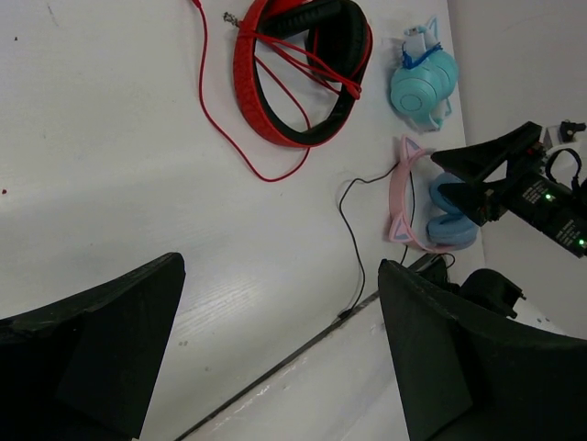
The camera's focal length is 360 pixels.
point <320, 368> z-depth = 18.3in
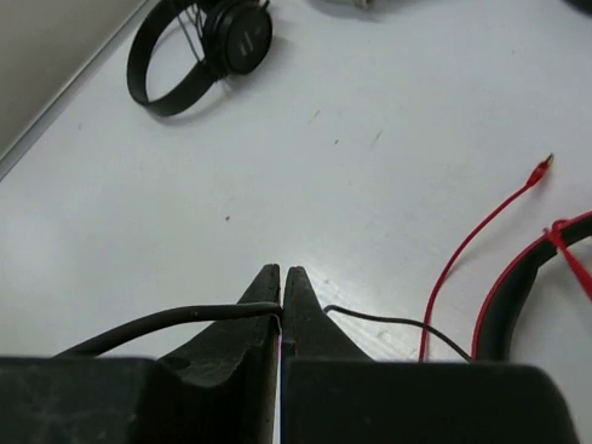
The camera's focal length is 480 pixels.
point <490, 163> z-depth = 13.2in
